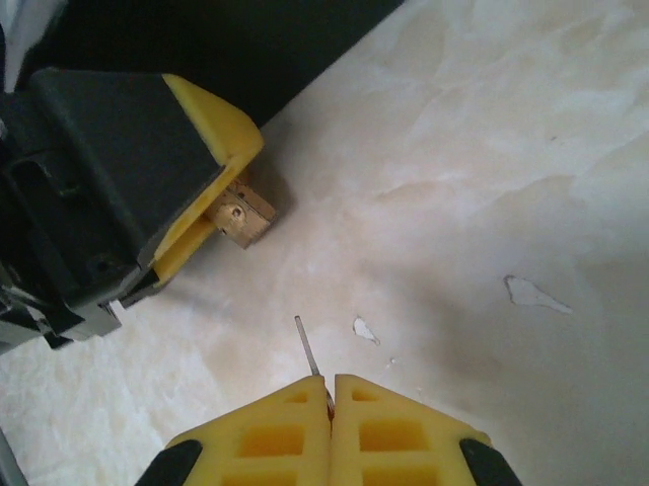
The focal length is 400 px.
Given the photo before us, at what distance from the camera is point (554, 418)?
92 mm

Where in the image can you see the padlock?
(243, 214)

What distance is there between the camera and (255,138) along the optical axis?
0.493 ft

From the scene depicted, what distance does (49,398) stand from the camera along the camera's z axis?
32.5 centimetres

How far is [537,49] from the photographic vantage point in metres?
0.11

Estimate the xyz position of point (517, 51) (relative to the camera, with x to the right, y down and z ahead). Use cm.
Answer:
(5.4, -5.5, 11.1)

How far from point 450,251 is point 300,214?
2.56 inches

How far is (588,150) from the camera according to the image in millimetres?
96

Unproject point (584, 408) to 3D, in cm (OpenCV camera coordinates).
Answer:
(5.8, 3.6, 8.9)

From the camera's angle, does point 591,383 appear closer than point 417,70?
Yes

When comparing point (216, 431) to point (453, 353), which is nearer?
point (216, 431)

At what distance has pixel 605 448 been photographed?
8.5cm

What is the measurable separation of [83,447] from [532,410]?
0.29 meters

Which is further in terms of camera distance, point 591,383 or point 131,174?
point 131,174

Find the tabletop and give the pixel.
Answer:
[487, 152]

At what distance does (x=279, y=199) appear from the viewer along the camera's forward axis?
0.554 ft

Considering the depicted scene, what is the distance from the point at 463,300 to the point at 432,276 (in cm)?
1.2

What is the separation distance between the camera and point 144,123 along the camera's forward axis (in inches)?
4.64

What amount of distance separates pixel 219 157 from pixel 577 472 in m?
0.12

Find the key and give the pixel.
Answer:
(306,346)
